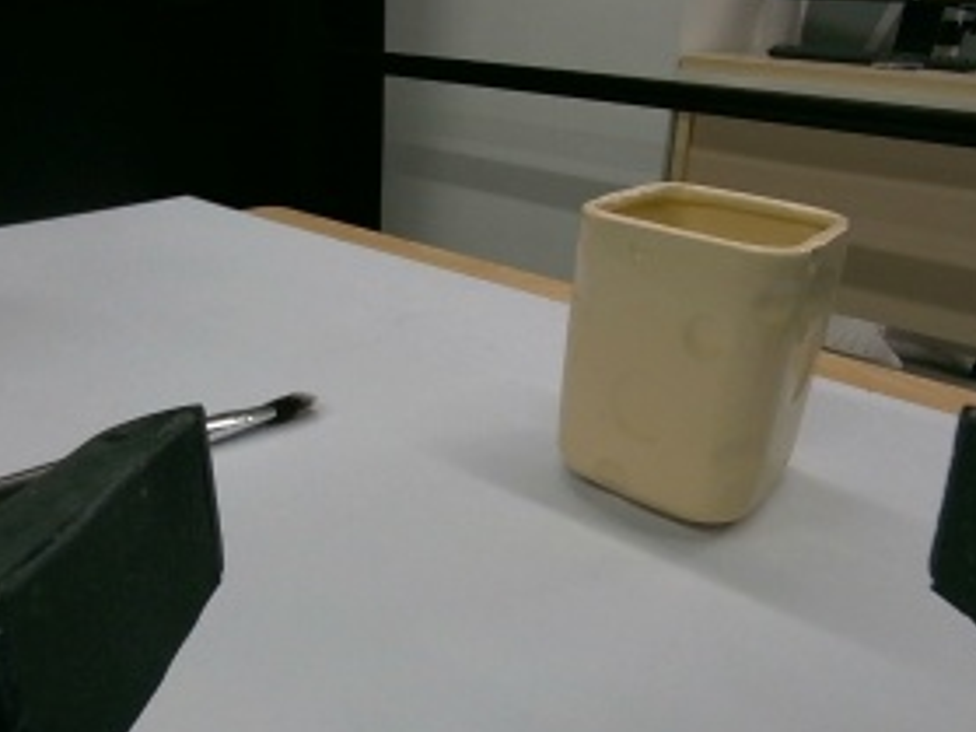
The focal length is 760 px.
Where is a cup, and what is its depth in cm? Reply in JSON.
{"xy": [704, 264], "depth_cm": 23.8}
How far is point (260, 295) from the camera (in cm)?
48.4
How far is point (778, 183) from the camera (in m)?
1.39
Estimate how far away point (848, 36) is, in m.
1.87
